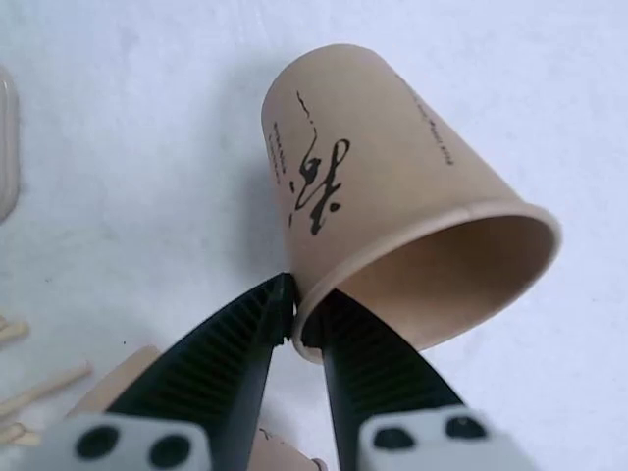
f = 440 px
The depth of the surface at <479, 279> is 0.156 metres.
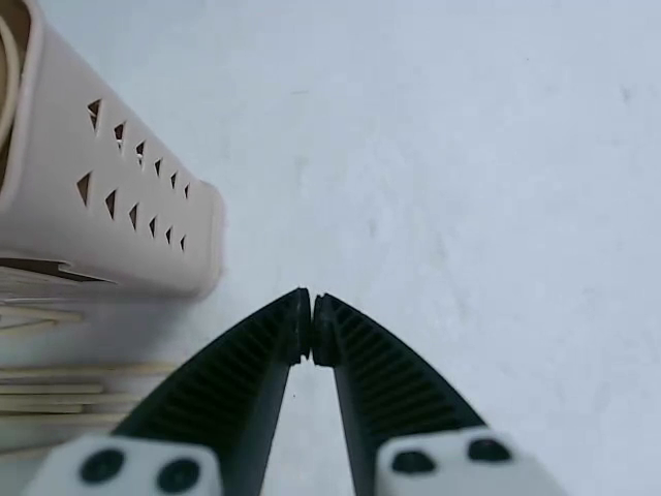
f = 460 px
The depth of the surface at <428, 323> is 0.257 metres.
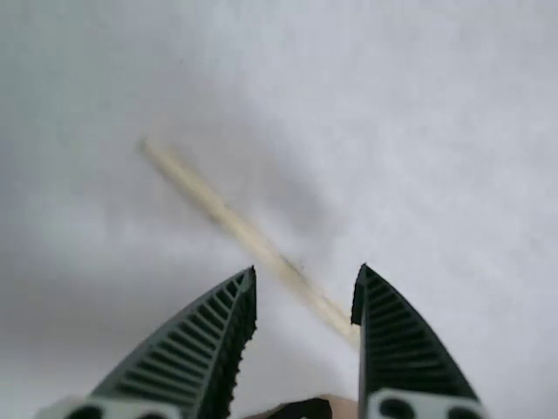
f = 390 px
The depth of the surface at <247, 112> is 0.119 metres.
